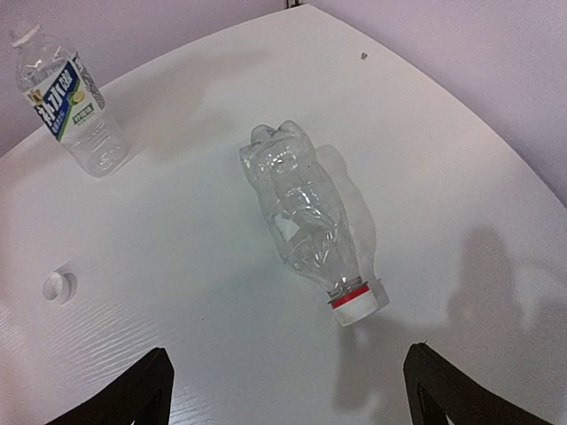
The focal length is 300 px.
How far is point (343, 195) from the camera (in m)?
0.268
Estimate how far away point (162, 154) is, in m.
0.314
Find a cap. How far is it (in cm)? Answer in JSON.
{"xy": [357, 305], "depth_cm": 19.0}
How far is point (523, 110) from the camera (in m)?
0.253
